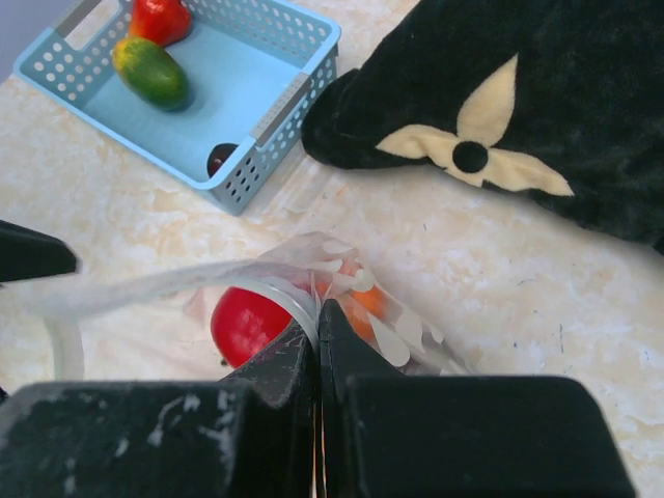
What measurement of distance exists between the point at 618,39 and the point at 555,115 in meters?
0.05

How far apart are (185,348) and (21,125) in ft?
1.24

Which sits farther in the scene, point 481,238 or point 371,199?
point 371,199

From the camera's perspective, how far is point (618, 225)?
314 millimetres

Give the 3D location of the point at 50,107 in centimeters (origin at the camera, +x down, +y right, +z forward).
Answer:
(-18.5, -35.9, 51.2)

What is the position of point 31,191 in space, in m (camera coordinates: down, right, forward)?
(-0.072, -0.352, 0.471)

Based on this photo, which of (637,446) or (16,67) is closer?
(637,446)

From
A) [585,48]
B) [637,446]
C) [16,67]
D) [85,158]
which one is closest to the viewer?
[585,48]

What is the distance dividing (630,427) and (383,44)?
0.36 metres

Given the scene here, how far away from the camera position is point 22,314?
419mm

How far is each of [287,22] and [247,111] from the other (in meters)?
0.10

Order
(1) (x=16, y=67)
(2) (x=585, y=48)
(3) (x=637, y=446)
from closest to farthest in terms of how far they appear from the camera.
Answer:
(2) (x=585, y=48), (3) (x=637, y=446), (1) (x=16, y=67)

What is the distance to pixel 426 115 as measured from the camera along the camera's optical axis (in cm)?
33.0

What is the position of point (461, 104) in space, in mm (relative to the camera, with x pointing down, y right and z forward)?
(-112, 98, 307)

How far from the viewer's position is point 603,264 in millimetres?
359

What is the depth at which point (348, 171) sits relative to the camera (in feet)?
1.39

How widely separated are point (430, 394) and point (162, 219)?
0.44 meters

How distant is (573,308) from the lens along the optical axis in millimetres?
350

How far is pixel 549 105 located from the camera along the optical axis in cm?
27.6

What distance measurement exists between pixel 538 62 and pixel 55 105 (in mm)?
552

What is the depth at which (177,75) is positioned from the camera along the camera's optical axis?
0.43 metres

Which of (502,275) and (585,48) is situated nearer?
(585,48)

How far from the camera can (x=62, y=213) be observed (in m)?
0.46
